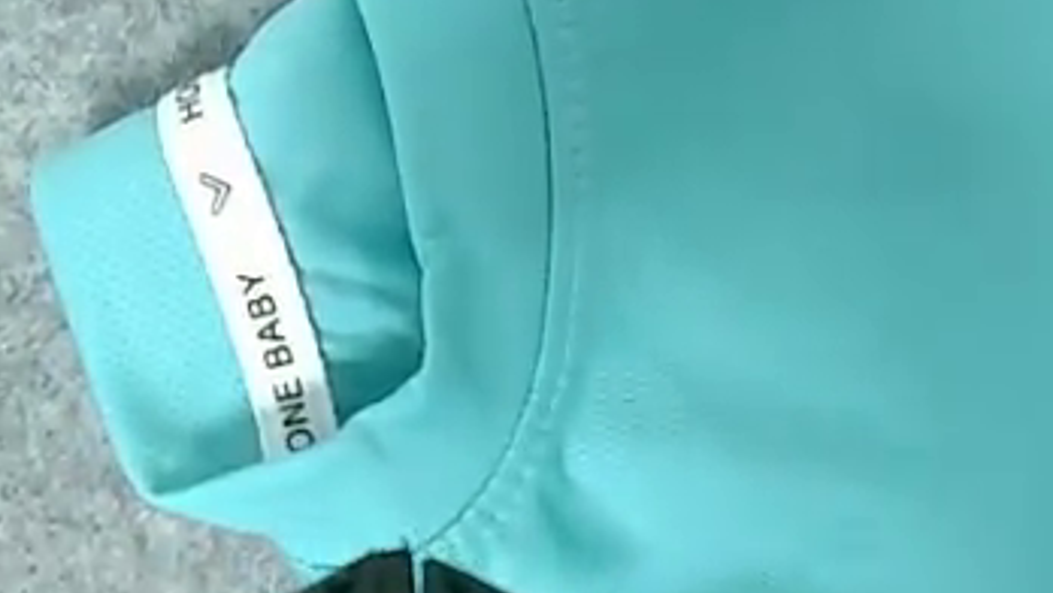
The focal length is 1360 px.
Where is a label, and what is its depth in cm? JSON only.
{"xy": [252, 310], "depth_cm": 17.3}
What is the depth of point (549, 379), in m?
0.18
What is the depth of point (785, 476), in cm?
18.8
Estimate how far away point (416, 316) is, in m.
0.17
